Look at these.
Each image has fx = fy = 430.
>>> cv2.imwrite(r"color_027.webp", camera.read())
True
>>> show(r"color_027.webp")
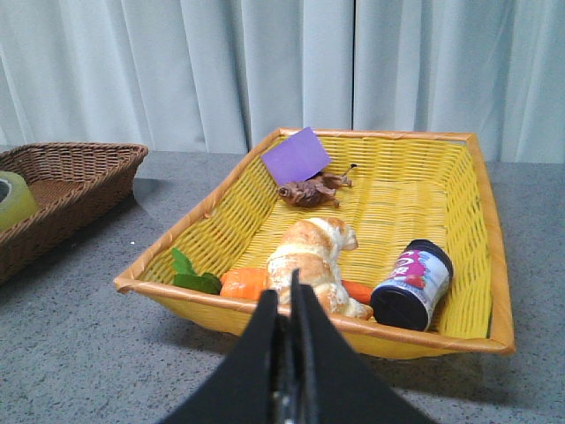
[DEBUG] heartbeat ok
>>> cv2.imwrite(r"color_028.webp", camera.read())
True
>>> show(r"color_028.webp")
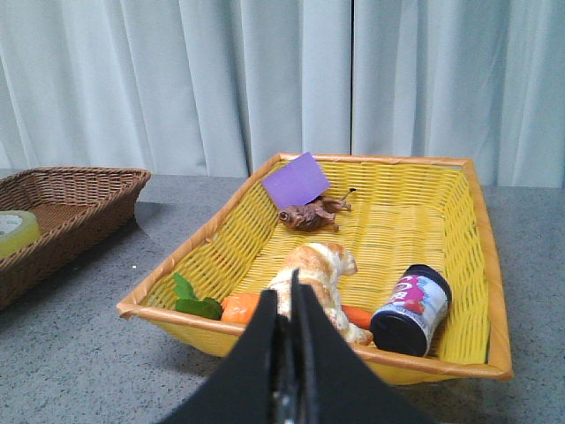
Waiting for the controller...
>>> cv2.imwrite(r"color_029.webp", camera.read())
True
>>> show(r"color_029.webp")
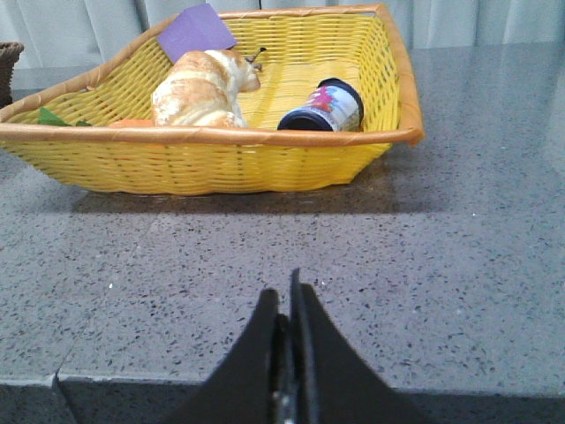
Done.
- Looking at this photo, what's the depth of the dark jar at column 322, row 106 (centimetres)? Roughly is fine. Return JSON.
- {"estimate_cm": 31}
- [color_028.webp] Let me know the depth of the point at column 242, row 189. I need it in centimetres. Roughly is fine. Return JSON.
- {"estimate_cm": 57}
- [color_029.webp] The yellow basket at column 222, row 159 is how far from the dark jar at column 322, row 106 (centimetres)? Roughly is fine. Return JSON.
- {"estimate_cm": 9}
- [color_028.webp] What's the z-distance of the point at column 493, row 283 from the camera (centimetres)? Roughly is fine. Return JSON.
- {"estimate_cm": 35}
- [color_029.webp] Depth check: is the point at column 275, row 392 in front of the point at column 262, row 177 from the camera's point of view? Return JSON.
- {"estimate": true}
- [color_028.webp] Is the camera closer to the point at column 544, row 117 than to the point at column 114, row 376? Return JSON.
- {"estimate": false}
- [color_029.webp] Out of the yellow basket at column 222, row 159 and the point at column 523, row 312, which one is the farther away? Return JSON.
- {"estimate": "yellow basket at column 222, row 159"}
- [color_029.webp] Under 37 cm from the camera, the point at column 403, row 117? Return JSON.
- {"estimate": true}
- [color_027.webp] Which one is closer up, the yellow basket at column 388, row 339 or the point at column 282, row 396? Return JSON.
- {"estimate": "point at column 282, row 396"}
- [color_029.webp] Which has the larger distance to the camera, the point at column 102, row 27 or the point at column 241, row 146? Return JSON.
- {"estimate": "point at column 102, row 27"}
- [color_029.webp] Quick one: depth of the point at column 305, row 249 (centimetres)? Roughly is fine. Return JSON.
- {"estimate_cm": 26}
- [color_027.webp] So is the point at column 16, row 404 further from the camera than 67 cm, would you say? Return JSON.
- {"estimate": false}
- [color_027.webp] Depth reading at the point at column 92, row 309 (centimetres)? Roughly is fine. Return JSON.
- {"estimate_cm": 42}
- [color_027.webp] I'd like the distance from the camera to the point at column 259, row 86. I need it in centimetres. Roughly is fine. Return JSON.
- {"estimate_cm": 75}
